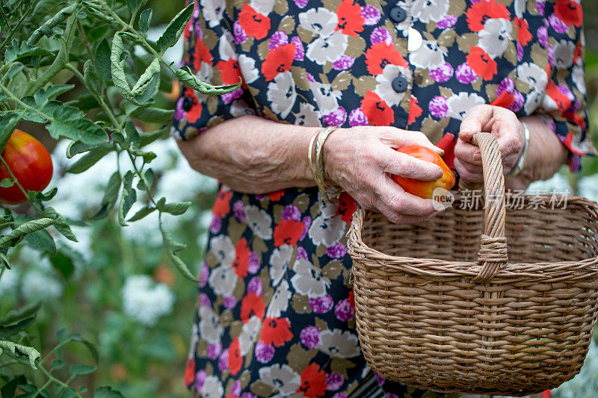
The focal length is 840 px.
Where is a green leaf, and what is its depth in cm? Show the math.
Location: (119, 68)
Opposite edges: (114, 35), (125, 98)
Apparent size = sqrt((125 - 114)^2 + (98 - 35)^2) = 64 px
True size: about 5.2 cm
Distance from the camera = focal length * true size / apparent size = 840 * 5.2 / 64 = 68.2 cm
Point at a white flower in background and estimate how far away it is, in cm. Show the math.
Location: (146, 299)
Opposite edges: (123, 287), (170, 313)
Apparent size = sqrt((170 - 123)^2 + (313 - 287)^2) = 54 px
True size: about 9.5 cm
Distance from the camera = focal length * true size / apparent size = 840 * 9.5 / 54 = 147.8 cm
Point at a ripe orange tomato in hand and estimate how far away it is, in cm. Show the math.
Location: (425, 184)
Opposite edges: (401, 147), (446, 190)
Apparent size = sqrt((446 - 401)^2 + (190 - 147)^2) = 62 px
True size: about 6.3 cm
Distance from the camera = focal length * true size / apparent size = 840 * 6.3 / 62 = 85.4 cm
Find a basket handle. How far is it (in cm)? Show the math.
Location: (492, 209)
Opposite edges: (489, 133), (492, 276)
Apparent size = sqrt((492 - 489)^2 + (276 - 133)^2) = 143 px
True size: about 13.7 cm
Distance from the camera = focal length * true size / apparent size = 840 * 13.7 / 143 = 80.5 cm
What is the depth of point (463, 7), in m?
0.97
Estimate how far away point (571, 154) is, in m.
1.08
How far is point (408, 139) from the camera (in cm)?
87.3
